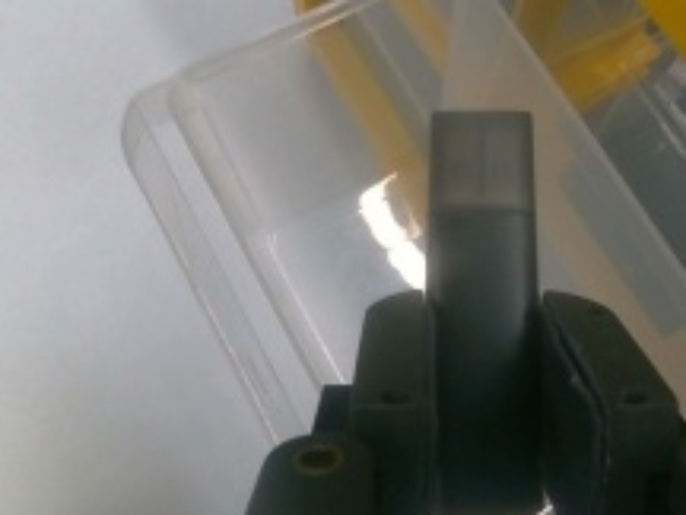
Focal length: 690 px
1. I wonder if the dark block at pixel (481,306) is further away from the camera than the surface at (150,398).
No.
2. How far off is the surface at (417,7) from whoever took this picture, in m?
0.153
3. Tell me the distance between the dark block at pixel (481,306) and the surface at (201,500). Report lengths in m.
0.235
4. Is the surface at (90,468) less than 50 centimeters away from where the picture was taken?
Yes.
